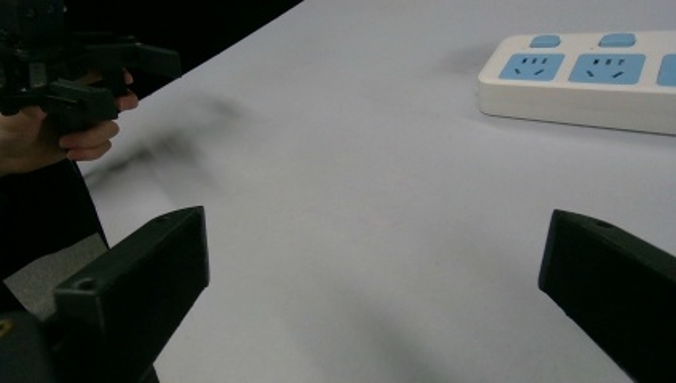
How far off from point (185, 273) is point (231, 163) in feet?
0.856

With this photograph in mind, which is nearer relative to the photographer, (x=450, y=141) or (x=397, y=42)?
(x=450, y=141)

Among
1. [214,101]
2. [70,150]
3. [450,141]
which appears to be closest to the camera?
[450,141]

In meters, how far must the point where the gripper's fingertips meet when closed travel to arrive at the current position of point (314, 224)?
0.133

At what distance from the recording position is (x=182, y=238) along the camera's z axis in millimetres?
81

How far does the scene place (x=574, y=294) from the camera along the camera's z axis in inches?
3.18

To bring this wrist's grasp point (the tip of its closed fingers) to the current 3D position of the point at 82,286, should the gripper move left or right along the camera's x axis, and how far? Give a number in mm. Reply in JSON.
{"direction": "left", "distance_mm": 51}

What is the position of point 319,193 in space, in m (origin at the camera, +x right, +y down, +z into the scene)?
(-0.013, 0.002, 0.262)

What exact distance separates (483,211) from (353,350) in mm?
109

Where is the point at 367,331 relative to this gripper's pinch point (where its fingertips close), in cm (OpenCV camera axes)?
(0.7, 6.6, 6.7)

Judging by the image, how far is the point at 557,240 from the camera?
86mm

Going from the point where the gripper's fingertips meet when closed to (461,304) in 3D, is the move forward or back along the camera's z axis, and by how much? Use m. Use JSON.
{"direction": "forward", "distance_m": 0.060}

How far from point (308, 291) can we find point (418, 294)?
0.213 ft

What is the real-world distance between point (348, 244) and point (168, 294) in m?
0.153

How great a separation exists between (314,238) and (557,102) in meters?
0.180

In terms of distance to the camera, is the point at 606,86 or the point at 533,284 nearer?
the point at 533,284

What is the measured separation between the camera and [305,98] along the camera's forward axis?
0.370 metres

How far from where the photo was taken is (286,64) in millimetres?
448

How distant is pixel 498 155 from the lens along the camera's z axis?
0.230 metres

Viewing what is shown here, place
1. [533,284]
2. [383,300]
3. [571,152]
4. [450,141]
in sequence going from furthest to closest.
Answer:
1. [450,141]
2. [571,152]
3. [383,300]
4. [533,284]

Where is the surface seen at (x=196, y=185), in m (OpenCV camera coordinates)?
(-0.132, -0.005, 0.325)

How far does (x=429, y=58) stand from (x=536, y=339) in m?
0.274

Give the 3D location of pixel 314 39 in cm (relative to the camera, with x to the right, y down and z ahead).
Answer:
(-3.1, -20.8, 47.4)

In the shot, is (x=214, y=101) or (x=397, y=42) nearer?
(x=397, y=42)

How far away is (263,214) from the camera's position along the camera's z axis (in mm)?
267

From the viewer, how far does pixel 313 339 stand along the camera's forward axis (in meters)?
0.186

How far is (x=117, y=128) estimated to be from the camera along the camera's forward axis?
0.355m
